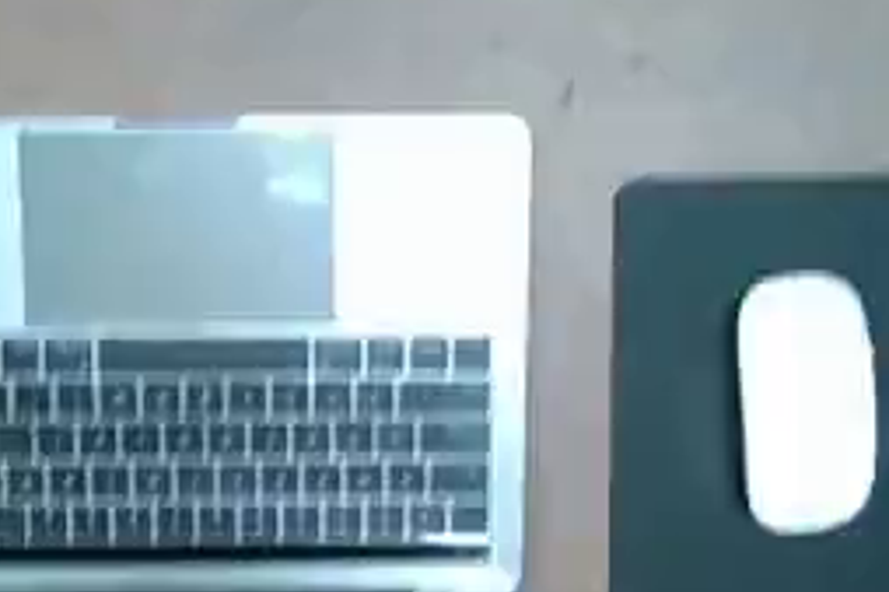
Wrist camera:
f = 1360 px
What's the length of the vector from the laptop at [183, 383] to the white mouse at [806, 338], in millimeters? 273
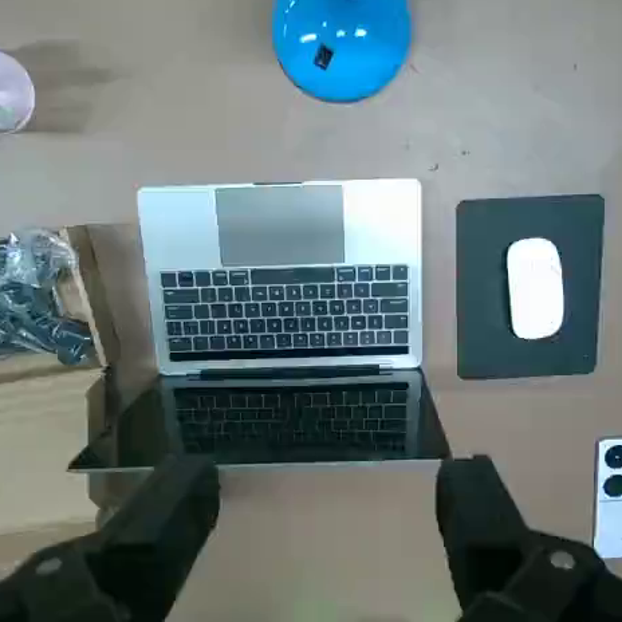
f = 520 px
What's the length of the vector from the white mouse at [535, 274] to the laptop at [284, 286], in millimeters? 274
